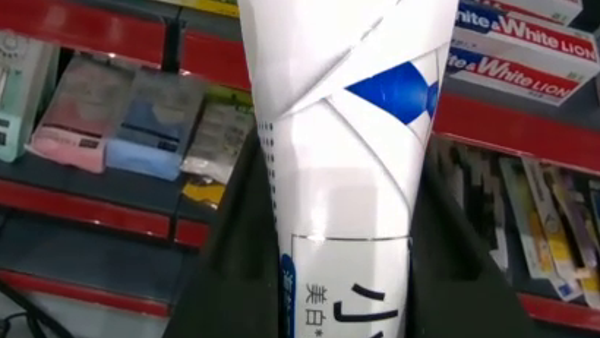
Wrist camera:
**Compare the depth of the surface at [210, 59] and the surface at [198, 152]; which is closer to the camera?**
the surface at [210, 59]

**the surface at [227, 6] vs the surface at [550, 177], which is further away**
the surface at [550, 177]

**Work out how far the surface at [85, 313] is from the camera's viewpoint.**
about 42.3 inches

